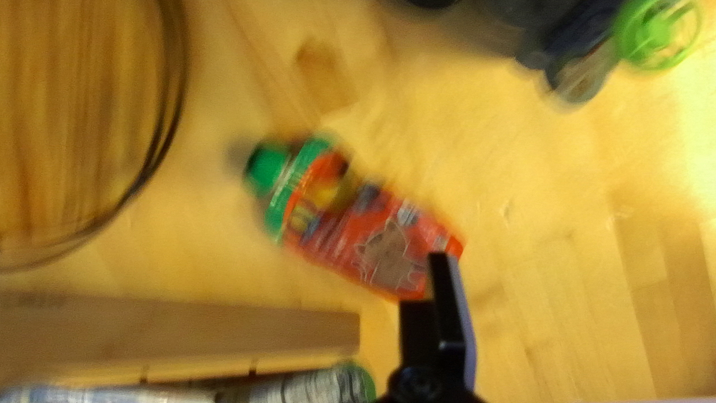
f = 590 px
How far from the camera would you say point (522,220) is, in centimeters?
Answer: Roughly 40.4 centimeters.
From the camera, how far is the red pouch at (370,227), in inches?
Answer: Roughly 14.9 inches.
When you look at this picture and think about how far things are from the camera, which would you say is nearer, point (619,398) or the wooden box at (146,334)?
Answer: The wooden box at (146,334).
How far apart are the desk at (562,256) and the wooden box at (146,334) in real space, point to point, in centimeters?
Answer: Roughly 28.5 centimeters.
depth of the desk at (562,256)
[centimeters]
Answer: Roughly 41.1 centimeters.
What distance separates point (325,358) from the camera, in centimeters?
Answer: Roughly 36.9 centimeters.
